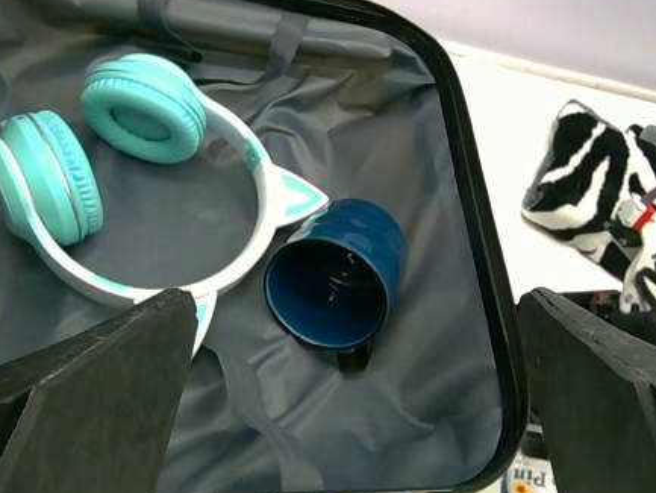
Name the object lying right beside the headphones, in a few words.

a dark blue mug

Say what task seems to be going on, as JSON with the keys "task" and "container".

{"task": "packing or unpacking items", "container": "open suitcase"}

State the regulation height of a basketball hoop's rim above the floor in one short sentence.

A regulation basketball rim is 10 feet (about 3.05 metres) above the floor.

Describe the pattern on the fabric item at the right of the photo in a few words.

black and white zebra stripes

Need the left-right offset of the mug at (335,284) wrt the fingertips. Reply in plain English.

My estimate is 1 in left.

